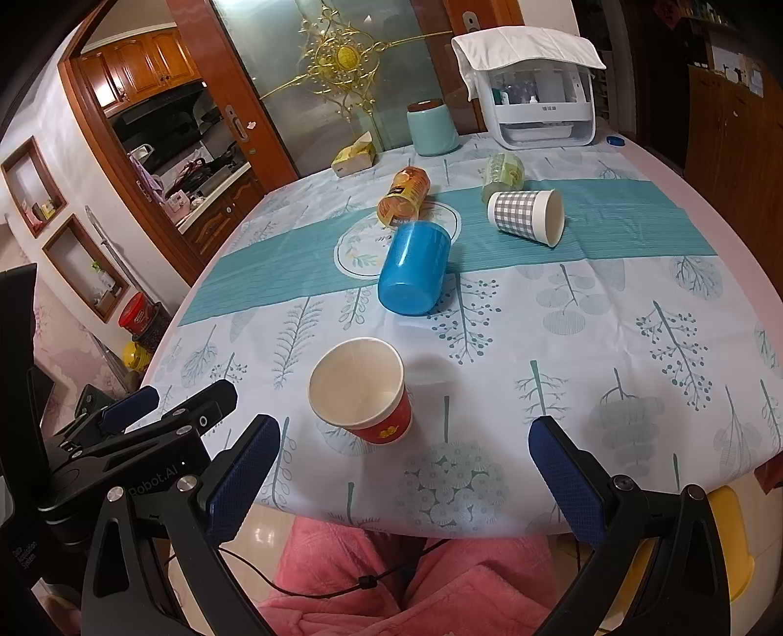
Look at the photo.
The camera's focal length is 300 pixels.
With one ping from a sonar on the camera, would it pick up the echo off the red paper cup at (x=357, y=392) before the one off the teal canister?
yes
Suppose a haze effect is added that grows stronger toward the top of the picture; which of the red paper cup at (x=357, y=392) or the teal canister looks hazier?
the teal canister
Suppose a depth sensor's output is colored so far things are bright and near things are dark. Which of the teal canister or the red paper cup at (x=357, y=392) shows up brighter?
the teal canister
